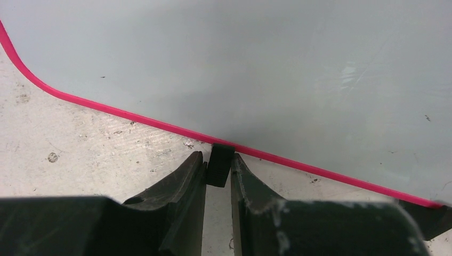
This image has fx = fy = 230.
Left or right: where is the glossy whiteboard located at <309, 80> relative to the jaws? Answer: right
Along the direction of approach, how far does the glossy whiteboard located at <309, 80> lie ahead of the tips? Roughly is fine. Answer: 6 centimeters
